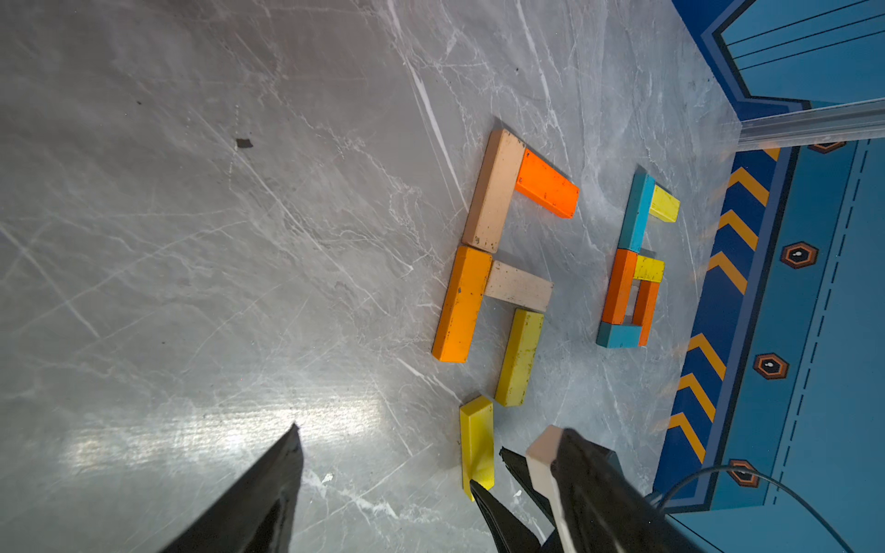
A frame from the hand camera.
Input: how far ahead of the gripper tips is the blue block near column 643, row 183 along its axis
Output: 32.6 cm
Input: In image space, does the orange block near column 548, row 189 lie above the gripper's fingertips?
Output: yes
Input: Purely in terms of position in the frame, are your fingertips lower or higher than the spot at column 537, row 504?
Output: higher
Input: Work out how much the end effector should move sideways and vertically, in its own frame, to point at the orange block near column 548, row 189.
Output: 10.6 cm right; 2.4 cm up
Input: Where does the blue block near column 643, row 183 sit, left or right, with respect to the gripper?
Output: right
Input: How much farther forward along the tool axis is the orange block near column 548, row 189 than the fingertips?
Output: 22.2 cm
